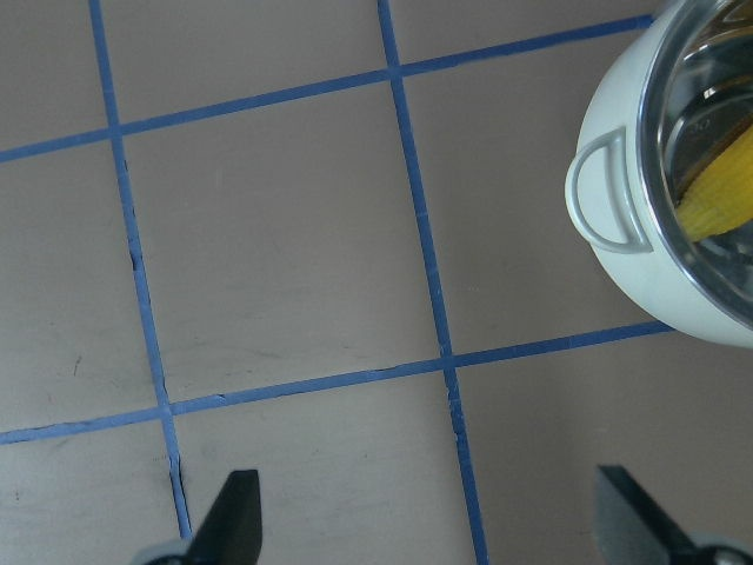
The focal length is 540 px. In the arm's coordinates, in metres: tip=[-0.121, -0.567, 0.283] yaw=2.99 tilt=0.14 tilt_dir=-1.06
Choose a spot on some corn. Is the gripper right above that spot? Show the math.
Corn: at (714, 206)
Where the gripper would land: (425, 355)
Gap right in the picture: about 0.184 m
Gap up in the picture: about 0.104 m
Picture right, in the arm's axes = (cos(yaw), sin(yaw)) = (cos(2.99), sin(2.99)) = (-0.989, 0.151)
Picture up, in the arm's axes = (-sin(yaw), cos(yaw)) = (-0.151, -0.989)
Move = gap right * picture right + gap up * picture up = 0.184 * (-0.989, 0.151) + 0.104 * (-0.151, -0.989) = (-0.198, -0.075) m
Target = tip + move = (-0.121, -0.567) + (-0.198, -0.075) = (-0.319, -0.642) m
Distance to move = sqrt((-0.198)^2 + (-0.075)^2) = 0.212 m
Lined up (within 0.02 m)? 0.212 >= 0.02, so no
